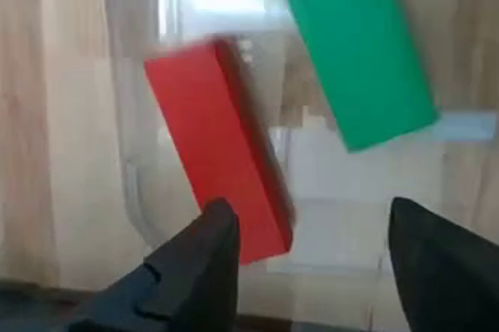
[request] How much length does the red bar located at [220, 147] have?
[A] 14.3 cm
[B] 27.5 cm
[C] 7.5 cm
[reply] C
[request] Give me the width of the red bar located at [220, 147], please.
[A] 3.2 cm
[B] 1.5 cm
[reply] A
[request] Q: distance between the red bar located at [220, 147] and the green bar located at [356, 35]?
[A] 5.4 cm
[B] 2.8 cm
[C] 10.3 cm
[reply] A
